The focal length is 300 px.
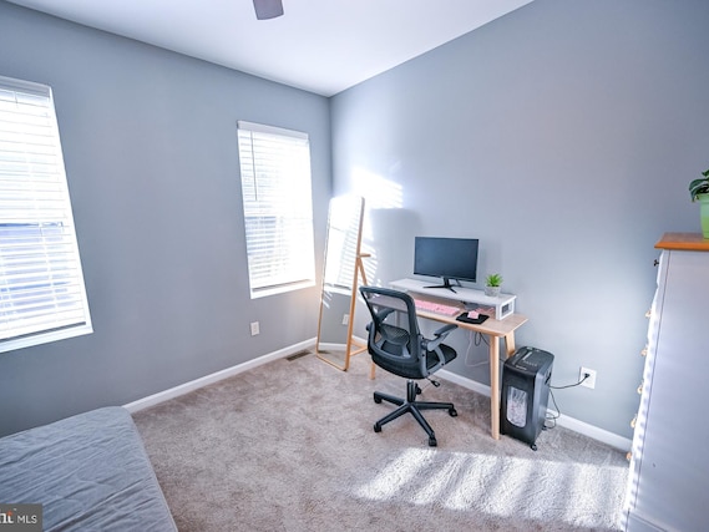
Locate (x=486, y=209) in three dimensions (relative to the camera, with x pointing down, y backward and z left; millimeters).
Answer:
(-418, -2229, -986)

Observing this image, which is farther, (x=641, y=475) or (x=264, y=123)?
(x=264, y=123)

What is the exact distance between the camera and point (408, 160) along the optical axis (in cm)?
266

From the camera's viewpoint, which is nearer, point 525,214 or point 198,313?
point 525,214

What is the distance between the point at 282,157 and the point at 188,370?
213 cm

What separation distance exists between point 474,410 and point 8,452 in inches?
101

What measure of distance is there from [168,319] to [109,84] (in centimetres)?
171

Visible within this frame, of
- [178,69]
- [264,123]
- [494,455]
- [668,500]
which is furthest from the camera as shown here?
[264,123]

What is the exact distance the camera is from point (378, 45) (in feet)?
7.46

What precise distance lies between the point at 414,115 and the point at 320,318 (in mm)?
2152

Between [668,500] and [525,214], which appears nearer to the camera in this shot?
[668,500]

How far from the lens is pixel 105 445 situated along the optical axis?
135 centimetres

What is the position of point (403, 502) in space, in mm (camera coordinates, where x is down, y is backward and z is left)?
(1200, -1519, -248)

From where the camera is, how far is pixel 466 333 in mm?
2454

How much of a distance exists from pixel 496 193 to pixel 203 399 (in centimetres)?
278

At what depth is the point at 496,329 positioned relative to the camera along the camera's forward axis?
1858mm

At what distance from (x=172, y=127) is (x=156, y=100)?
197 mm

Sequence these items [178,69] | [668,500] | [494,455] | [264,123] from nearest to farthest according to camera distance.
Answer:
[668,500] < [494,455] < [178,69] < [264,123]

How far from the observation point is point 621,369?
1.78 meters

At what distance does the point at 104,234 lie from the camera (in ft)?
6.80

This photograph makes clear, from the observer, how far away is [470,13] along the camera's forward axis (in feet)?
6.34

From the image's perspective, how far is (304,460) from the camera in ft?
5.93

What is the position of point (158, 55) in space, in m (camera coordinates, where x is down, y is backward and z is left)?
(-1.55, -2.21, 1.44)
